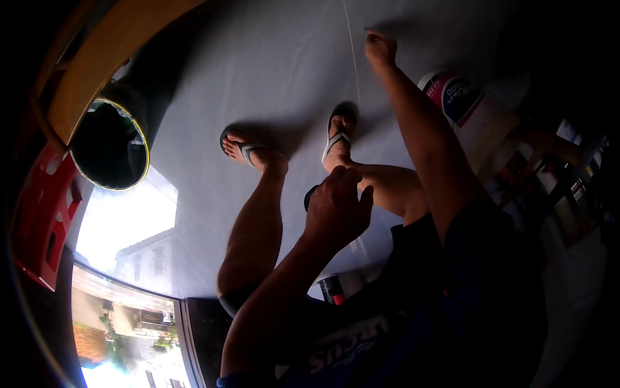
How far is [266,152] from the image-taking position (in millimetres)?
561

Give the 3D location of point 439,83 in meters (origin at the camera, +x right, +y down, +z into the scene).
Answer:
(0.430, -0.385, 0.485)

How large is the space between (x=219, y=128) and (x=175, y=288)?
95.56 inches

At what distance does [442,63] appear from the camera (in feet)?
1.59

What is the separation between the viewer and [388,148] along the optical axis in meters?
0.79

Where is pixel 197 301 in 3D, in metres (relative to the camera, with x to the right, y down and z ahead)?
(-1.244, 1.122, 1.669)

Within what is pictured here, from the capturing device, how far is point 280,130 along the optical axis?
0.61 m

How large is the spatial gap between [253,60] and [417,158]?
1.446ft

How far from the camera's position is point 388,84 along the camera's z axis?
0.35 meters

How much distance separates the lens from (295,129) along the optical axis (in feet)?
2.03

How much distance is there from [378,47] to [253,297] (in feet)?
1.78

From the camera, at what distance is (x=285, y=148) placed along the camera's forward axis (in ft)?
2.18

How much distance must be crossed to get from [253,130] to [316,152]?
251mm

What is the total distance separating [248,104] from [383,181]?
16.61 inches

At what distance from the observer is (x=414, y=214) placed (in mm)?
388

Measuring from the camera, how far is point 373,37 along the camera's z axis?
0.33 metres

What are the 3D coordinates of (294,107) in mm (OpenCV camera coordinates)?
(-55, -267, 546)
